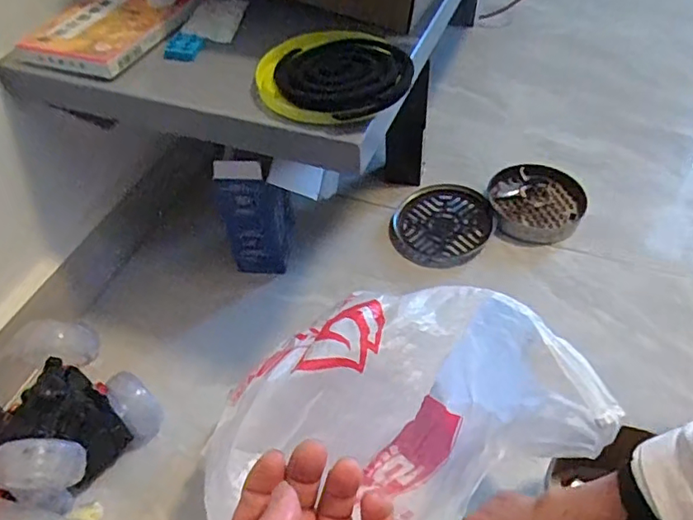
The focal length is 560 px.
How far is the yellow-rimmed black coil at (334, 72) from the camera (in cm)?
51.8
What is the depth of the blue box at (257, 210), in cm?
70.7
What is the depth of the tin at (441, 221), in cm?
82.4
